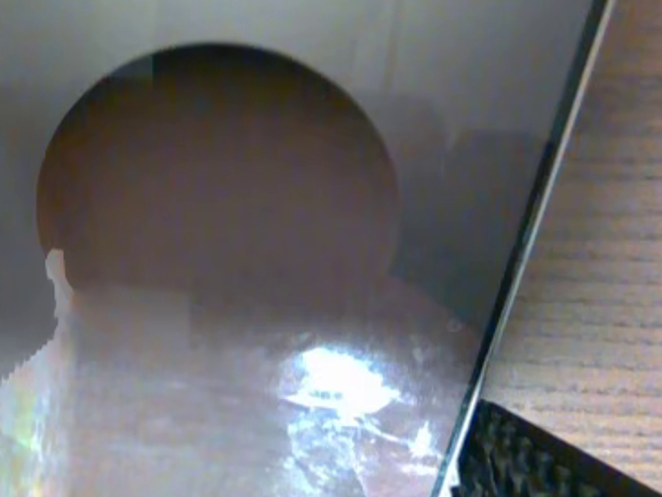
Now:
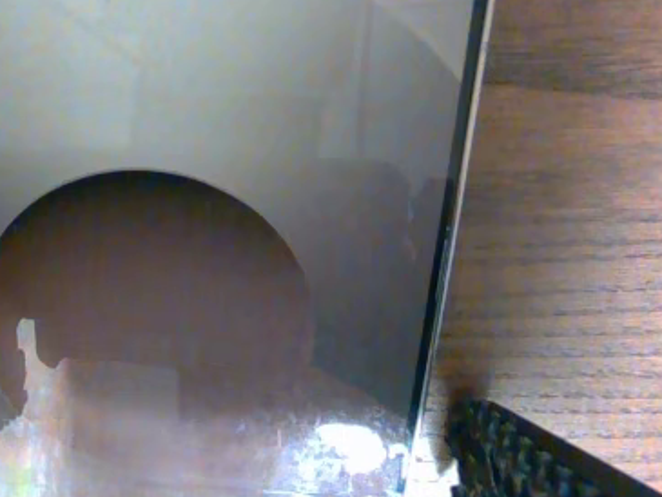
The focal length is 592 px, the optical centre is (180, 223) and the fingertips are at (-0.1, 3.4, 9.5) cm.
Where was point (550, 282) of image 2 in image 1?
[648, 202]
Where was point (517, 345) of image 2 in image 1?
[599, 269]
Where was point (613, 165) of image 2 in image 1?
out of view
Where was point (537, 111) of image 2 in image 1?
out of view
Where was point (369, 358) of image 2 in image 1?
[459, 269]
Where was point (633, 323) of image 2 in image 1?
out of view
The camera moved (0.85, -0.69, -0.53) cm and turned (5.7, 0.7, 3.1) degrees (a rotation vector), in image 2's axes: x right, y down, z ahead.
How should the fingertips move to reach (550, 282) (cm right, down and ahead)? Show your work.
In image 1: (648, 202)
Lens distortion: small
With the camera's turn undone = (648, 202) rotated by (-5.7, -0.7, -3.1) degrees = (636, 236)
Shift in x = 636 - 550 = 86 px
Pixels from centre = 636 - 180 = 456 px
Depth = (focal length * move right - pixels from centre * move ahead) / shift = (592 * 0.85 - 456 * (-0.53)) / 86 = (503.2 - (-241.68)) / 86 = 744.88 / 86 = 8.7 cm
Right of the camera = (x - centre x) * depth / focal length = (550 - 180) * 8.7 / 592 = 5.4 cm
Down from the camera = (y - centre y) * depth / focal length = (282 - 223) * 8.7 / 592 = 0.9 cm
From the fingertips = (right, down, depth) - fingertips = (5.4, 0.9, 8.7) - (-0.1, 3.4, 9.5) = (5.5, -2.5, -0.8) cm
Between the fingers? no
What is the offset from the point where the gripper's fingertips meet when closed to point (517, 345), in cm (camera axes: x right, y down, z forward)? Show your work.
In image 1: (599, 269)
Lens distortion: small
With the camera's turn undone = (599, 269) rotated by (-5.7, -0.7, -3.1) degrees = (596, 305)
Shift in x = 596 - 517 = 79 px
Pixels from centre = 596 - 180 = 416 px
Depth = (focal length * move right - pixels from centre * move ahead) / shift = (592 * 0.85 - 416 * (-0.53)) / 79 = (503.2 - (-220.48)) / 79 = 723.68 / 79 = 9.2 cm
Right of the camera = (x - centre x) * depth / focal length = (517 - 180) * 9.2 / 592 = 5.2 cm
Down from the camera = (y - centre y) * depth / focal length = (345 - 223) * 9.2 / 592 = 1.9 cm
From the fingertips = (right, down, depth) - fingertips = (5.2, 1.9, 9.2) - (-0.1, 3.4, 9.5) = (5.3, -1.5, -0.3) cm
Between the fingers? no
